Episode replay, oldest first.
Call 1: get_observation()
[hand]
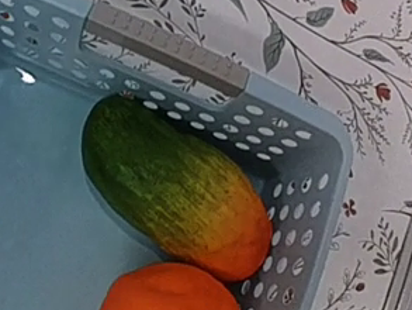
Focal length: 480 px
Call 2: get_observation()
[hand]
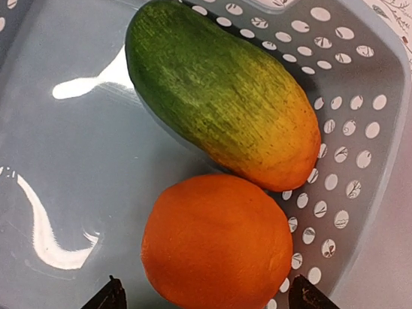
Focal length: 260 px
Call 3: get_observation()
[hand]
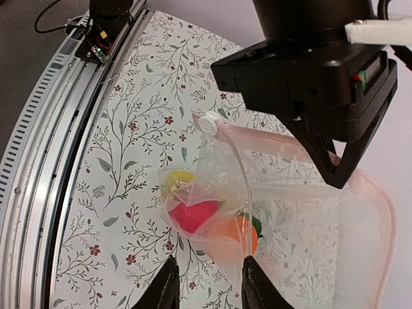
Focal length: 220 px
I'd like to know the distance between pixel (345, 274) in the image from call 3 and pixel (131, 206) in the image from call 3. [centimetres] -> 61.5 centimeters
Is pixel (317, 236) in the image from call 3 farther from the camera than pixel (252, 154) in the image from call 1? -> yes
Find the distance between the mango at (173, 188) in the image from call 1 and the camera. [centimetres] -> 23.1 centimeters
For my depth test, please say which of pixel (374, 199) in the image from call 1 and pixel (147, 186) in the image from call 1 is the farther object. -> pixel (374, 199) in the image from call 1
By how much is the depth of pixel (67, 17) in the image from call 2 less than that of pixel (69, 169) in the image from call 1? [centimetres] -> 14.3 centimeters
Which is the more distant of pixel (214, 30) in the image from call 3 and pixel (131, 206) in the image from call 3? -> pixel (214, 30) in the image from call 3
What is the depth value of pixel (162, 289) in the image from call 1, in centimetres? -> 21.3 centimeters
